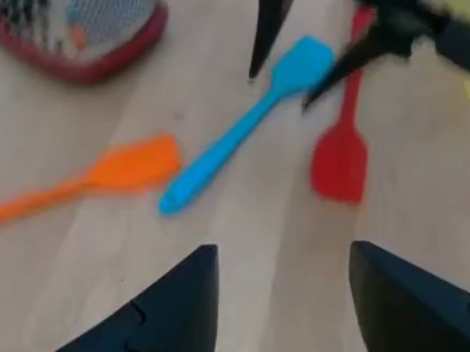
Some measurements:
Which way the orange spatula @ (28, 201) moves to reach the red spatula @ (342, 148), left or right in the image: right.
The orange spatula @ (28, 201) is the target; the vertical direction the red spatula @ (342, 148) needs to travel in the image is down.
